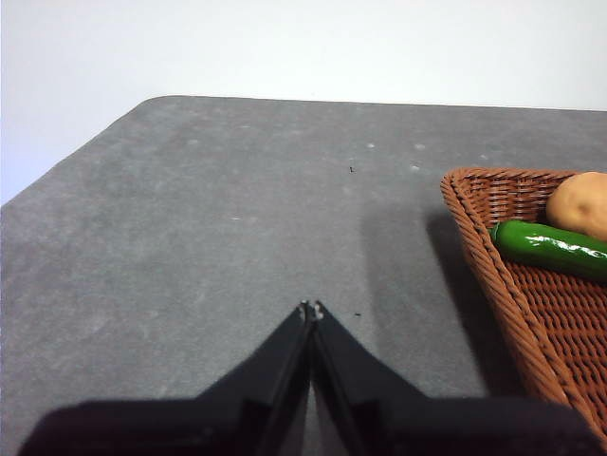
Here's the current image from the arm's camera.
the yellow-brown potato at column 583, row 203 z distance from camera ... 32.5 cm
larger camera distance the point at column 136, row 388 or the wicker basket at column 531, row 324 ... The point at column 136, row 388
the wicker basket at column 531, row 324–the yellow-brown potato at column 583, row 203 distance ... 15.7 cm
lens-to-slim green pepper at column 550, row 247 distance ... 32.6 cm
